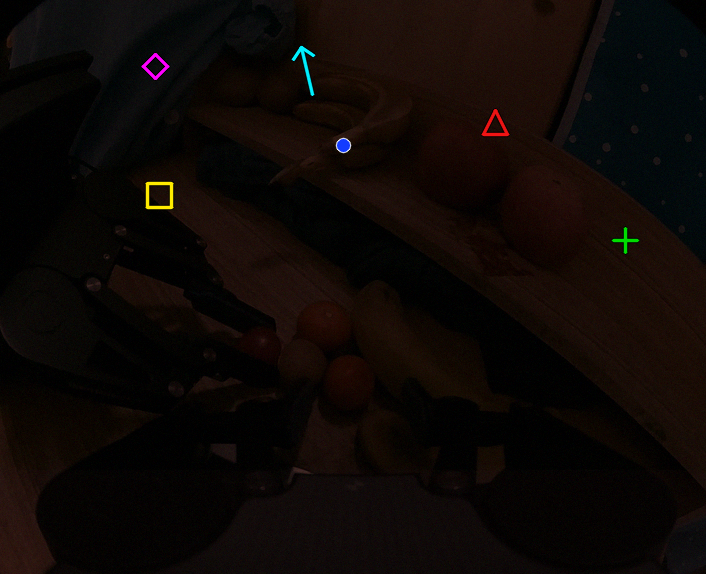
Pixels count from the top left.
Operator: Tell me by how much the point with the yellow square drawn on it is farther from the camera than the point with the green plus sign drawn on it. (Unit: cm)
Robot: 10.5 cm.
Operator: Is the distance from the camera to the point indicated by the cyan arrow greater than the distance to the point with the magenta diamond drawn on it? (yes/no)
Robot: Yes.
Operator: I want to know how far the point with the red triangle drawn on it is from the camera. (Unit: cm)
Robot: 21.1 cm.
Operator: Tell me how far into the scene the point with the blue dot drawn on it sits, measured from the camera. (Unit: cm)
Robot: 20.5 cm.
